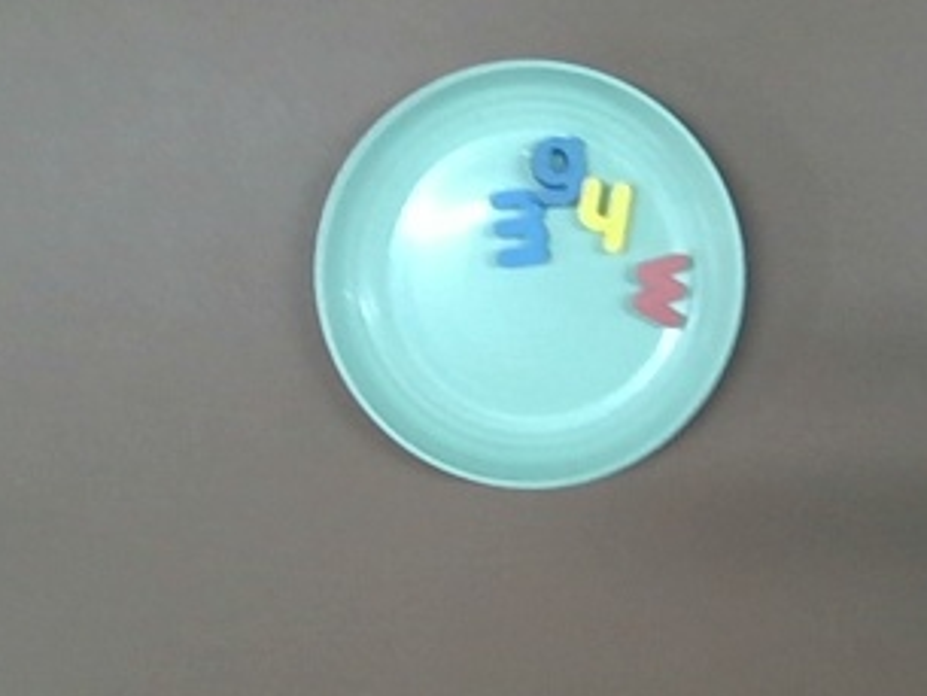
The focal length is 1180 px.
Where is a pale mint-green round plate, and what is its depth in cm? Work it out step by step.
Pixel: (539, 375)
Edges: (314, 275), (743, 275)
Span in the image = 743 − 314 = 429 px
Real span ≈ 20.1 cm
Depth = focal length × real span ÷ span in the image = 1180 × 20.1 ÷ 429 = 55.3 cm
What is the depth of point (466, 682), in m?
0.597
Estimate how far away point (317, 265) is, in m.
0.553
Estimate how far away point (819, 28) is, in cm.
56.0
